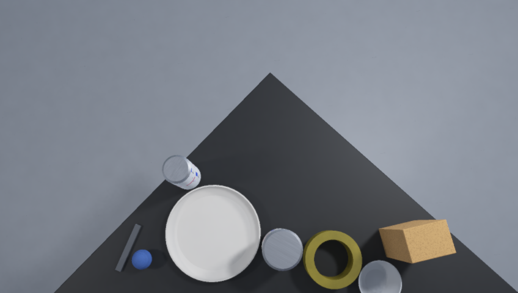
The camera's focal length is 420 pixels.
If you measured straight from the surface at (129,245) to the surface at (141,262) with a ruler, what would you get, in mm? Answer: 57 millimeters
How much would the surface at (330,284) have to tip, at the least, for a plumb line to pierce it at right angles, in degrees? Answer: 0°
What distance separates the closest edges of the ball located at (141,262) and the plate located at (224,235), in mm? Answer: 35 millimeters
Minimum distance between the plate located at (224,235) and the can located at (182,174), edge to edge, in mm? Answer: 5 millimeters
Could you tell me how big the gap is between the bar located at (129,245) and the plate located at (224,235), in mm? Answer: 56 millimeters
